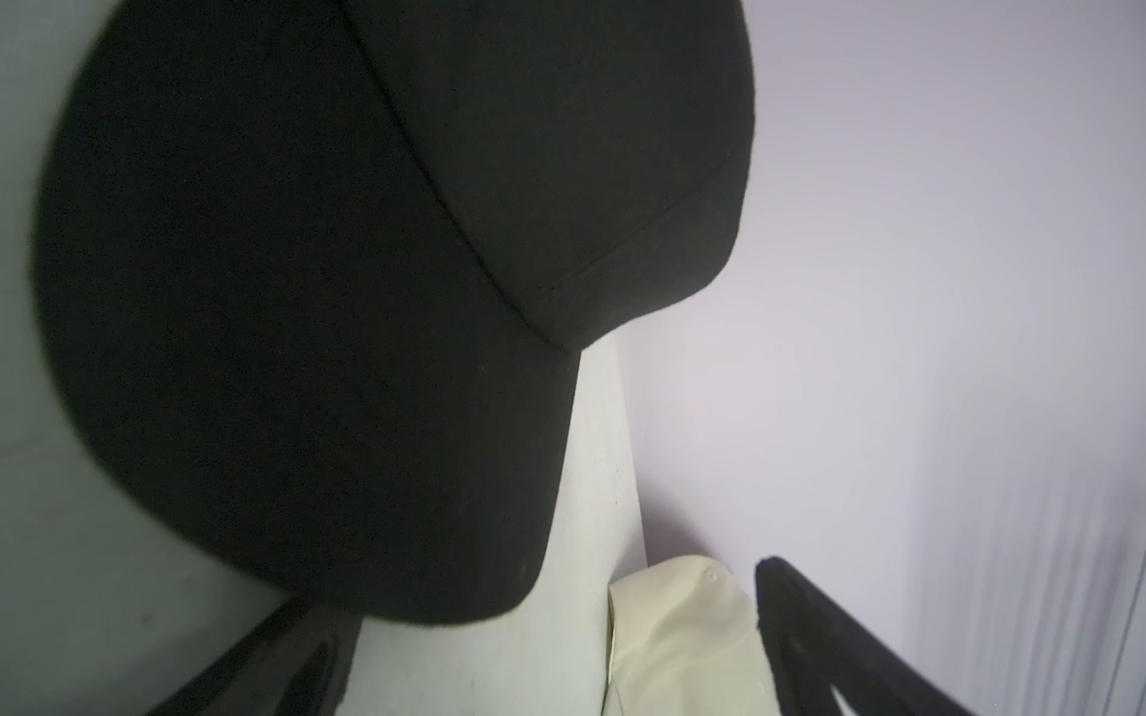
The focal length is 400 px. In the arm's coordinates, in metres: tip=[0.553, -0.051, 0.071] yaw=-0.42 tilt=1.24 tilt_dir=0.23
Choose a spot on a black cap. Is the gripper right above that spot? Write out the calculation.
Black cap: at (364, 202)
Going straight down, the gripper lands at: (406, 552)
Error right in the image ≈ -0.035 m
Error up in the image ≈ 0.079 m
Image right, in the arm's axes = (cos(yaw), sin(yaw)) = (cos(-0.42), sin(-0.42)) = (0.913, -0.408)
Image up, in the arm's axes = (-sin(yaw), cos(yaw)) = (0.408, 0.913)
Move = error right × image right + error up × image up = -0.035 × (0.913, -0.408) + 0.079 × (0.408, 0.913) = (0.000, 0.086) m
Target = tip + move = (0.553, -0.051) + (0.000, 0.086) = (0.553, 0.035) m
Length of the move = √(0.000² + 0.086²) = 0.086 m
Lined up (within 0.02 m)? 0.086 ≥ 0.02, so no
